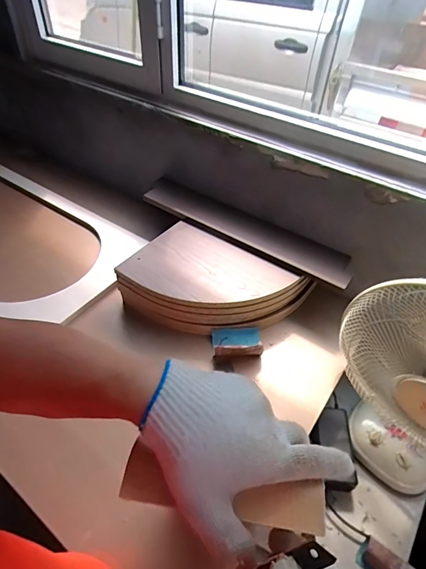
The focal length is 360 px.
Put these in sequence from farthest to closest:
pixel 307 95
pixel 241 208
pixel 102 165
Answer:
pixel 307 95 → pixel 102 165 → pixel 241 208

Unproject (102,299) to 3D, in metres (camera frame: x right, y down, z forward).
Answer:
(-0.294, 0.040, 0.955)

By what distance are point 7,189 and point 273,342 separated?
1.116 meters

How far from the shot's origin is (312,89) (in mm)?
2336

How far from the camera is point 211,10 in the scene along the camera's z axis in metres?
2.113

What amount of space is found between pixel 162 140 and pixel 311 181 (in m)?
0.459

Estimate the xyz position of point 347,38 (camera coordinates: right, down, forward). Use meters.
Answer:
(0.770, -1.407, 2.053)

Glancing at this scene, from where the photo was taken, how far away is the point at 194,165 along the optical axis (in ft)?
3.492

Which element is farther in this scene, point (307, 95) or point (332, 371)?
point (307, 95)

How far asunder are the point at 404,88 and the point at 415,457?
1.840m

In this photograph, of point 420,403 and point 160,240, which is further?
point 160,240

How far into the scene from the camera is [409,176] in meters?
0.792

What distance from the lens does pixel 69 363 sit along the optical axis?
0.959 ft

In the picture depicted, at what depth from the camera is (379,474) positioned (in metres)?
0.821

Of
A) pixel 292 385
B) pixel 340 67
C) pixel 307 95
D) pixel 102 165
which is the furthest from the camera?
pixel 307 95

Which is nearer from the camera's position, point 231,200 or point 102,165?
point 231,200

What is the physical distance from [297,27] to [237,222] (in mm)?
1715

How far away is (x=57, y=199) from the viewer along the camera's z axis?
3.991ft

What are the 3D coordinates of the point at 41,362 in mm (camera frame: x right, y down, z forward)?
(-143, 65, 299)

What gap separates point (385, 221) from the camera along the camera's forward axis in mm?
795

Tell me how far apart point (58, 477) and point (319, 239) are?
79.7 cm

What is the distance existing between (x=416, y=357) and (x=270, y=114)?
2.135 feet

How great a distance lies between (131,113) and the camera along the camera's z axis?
3.313 ft
